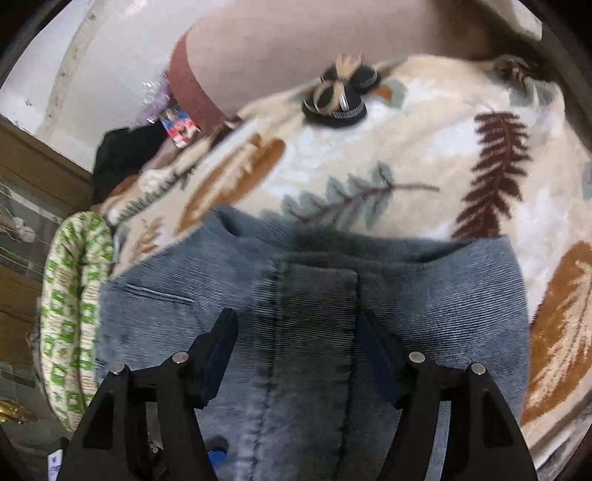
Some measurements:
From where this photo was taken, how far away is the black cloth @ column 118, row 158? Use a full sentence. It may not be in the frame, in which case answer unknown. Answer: Looking through the camera, the black cloth @ column 118, row 158 is about 37.8 cm away.
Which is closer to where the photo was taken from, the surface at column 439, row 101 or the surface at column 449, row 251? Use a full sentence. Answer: Between the surface at column 449, row 251 and the surface at column 439, row 101, the nearer to the camera turns out to be the surface at column 449, row 251.
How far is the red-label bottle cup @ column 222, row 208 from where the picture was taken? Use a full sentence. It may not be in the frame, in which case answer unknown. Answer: unknown
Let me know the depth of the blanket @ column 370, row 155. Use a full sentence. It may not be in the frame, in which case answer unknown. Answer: From where the picture was taken, the blanket @ column 370, row 155 is about 17.2 cm away.
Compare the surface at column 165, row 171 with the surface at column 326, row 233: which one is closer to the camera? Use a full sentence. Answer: Between the surface at column 326, row 233 and the surface at column 165, row 171, the nearer to the camera turns out to be the surface at column 326, row 233.
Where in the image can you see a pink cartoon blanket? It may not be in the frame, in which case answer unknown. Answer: unknown
